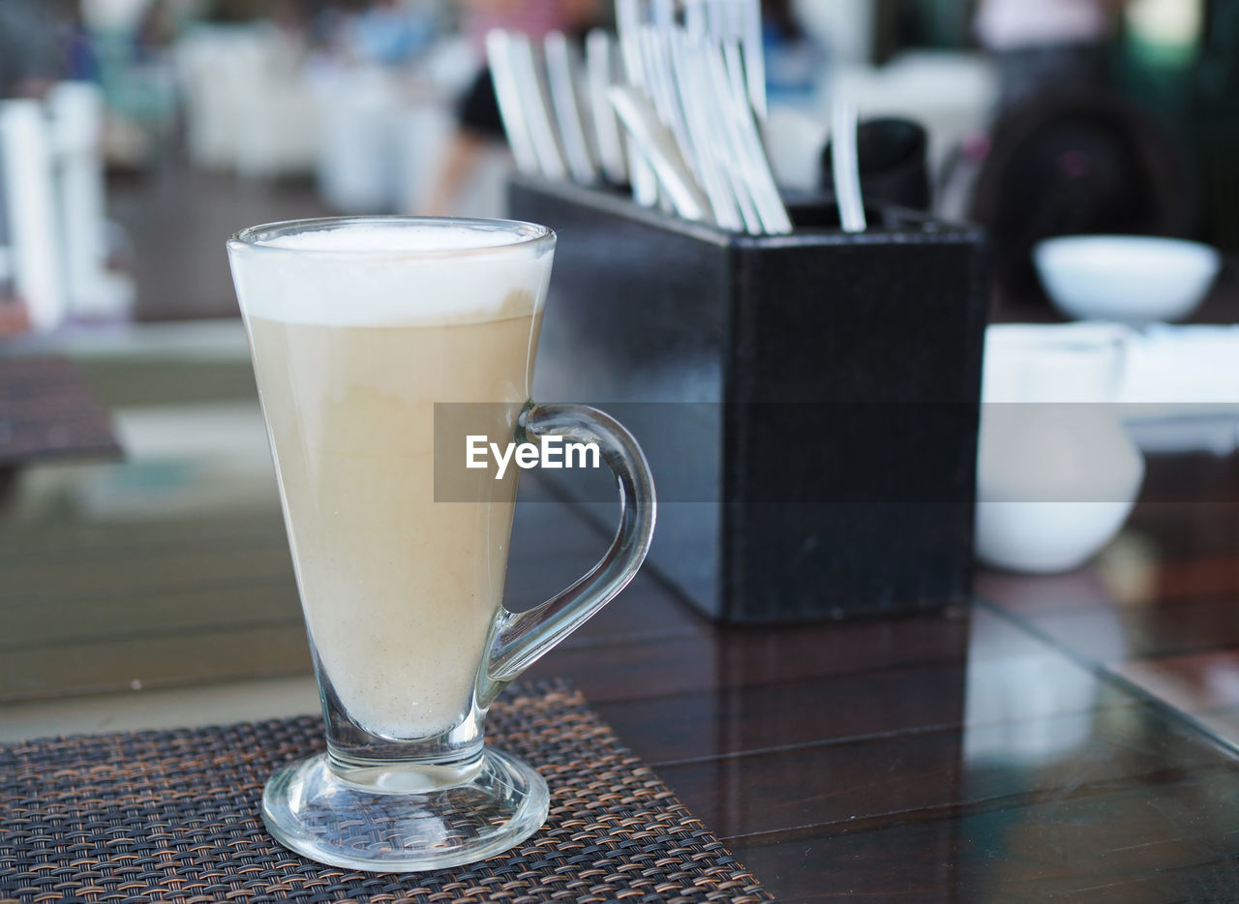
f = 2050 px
more distant of the glass rim / the black cutlery holder: The black cutlery holder
depth of the milk foam layer at (394, 274): 45.5 cm
the glass handle observed depth: 49.0 cm
point (646, 695) depth from viewpoint: 57.5 cm
real distance the black cutlery holder at (779, 395) to the glass rim at (325, 225): 17.8 cm
estimated 3D distance, the tall glass mug at (392, 530) to the glass handle at (609, 570): 5.3 cm
depth to the tall glass mug: 47.8 cm
distance camera to point (930, 256): 63.4 cm
